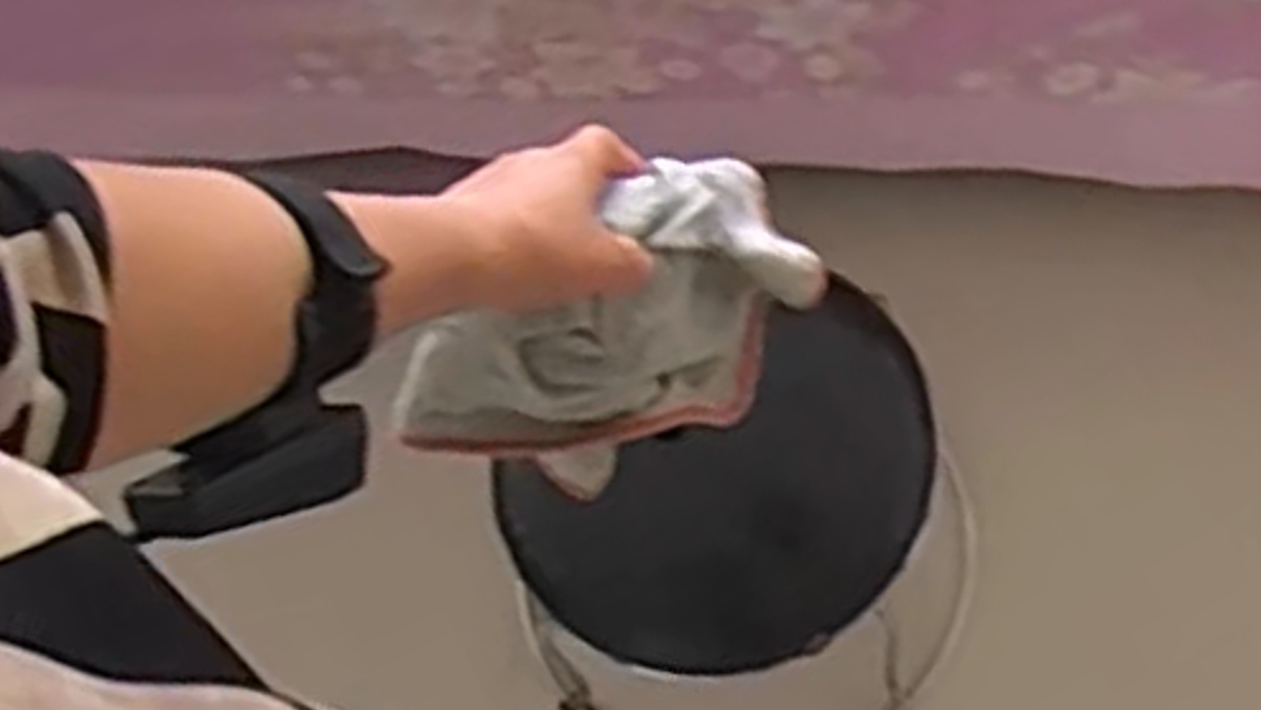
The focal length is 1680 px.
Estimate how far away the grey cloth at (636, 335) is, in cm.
75.1
